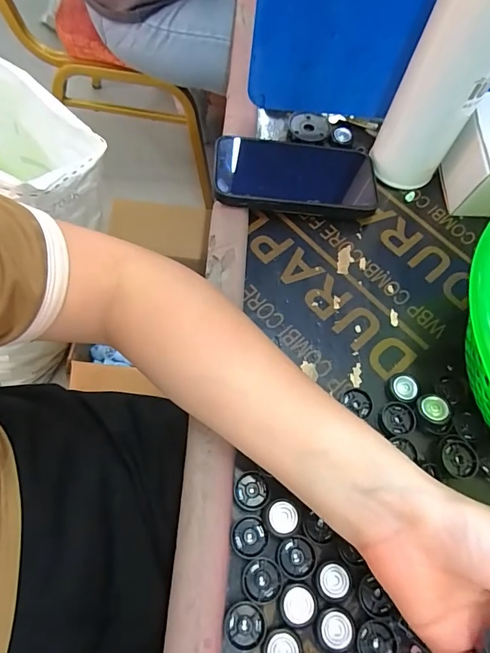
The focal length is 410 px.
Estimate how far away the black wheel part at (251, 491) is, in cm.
27.4
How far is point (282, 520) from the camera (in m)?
0.256
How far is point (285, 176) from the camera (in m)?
0.369
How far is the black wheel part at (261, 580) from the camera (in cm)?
25.1
